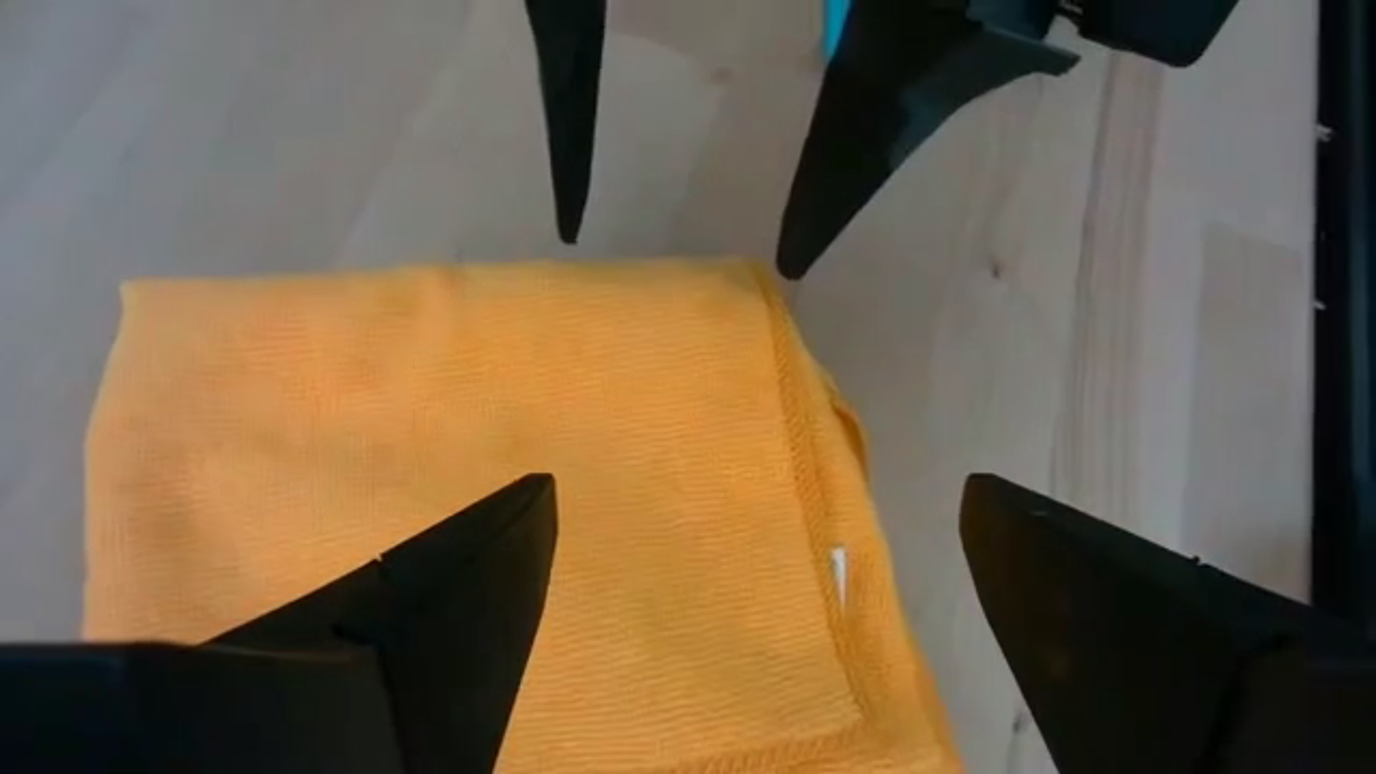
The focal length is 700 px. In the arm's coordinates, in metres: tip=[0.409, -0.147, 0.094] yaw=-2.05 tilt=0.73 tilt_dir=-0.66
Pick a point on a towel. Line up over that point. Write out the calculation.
Towel: pixel (327, 405)
Spot straight below the gripper: (684, 575)
Error right in the image ≈ -0.095 m
Error up in the image ≈ 0.042 m
Image right, in the arm's axes = (cos(yaw), sin(yaw)) = (cos(-2.05), sin(-2.05)) = (-0.461, -0.887)
Image up, in the arm's axes = (-sin(yaw), cos(yaw)) = (0.887, -0.461)
Move = error right × image right + error up × image up = -0.095 × (-0.461, -0.887) + 0.042 × (0.887, -0.461) = (0.081, 0.065) m
Target = tip + move = (0.409, -0.147) + (0.081, 0.065) = (0.490, -0.082) m
Distance to move = √(0.081² + 0.065²) = 0.104 m
Lined up before moving (within 0.02 m)? 0.104 ≥ 0.02, so no
